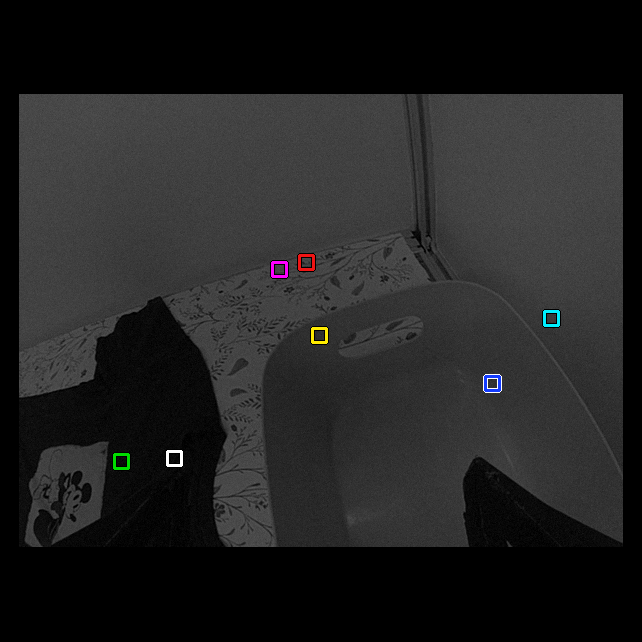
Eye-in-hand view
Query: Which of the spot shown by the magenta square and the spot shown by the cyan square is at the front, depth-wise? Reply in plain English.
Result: The spot shown by the cyan square sits closer.
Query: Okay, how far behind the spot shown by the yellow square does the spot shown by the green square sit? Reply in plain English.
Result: The spot shown by the green square sits 5.3 centimeters further back.
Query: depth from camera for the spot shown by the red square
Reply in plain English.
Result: Looks like 52.0 centimeters.
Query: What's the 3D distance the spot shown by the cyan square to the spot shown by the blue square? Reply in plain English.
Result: Approximately 8.8 centimeters.
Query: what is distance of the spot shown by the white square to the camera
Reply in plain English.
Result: It's about 32.1 centimeters away.
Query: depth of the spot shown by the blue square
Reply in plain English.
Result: That's 28.2 centimeters.
